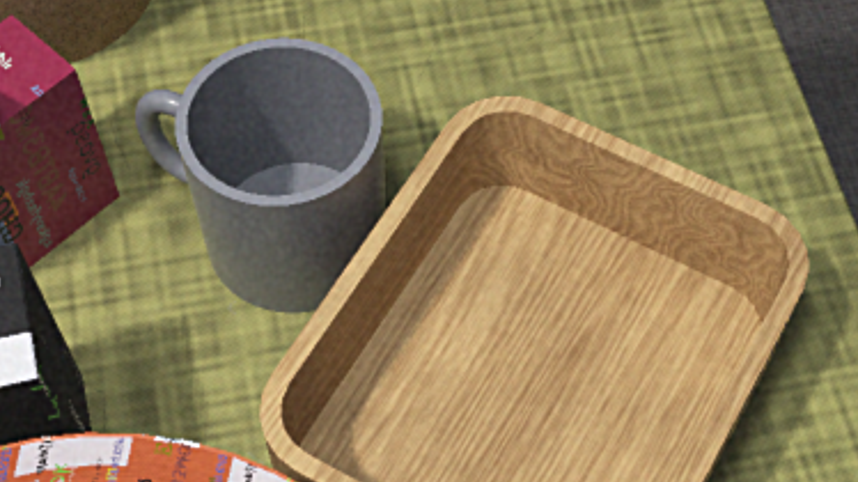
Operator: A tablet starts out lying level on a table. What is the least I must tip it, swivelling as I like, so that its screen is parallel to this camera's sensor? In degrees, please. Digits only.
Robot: 32
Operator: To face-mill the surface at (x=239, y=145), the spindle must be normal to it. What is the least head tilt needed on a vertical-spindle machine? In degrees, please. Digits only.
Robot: 90
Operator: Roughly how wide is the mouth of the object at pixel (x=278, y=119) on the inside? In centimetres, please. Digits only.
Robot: 7
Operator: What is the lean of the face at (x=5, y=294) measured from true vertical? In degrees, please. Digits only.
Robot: 90
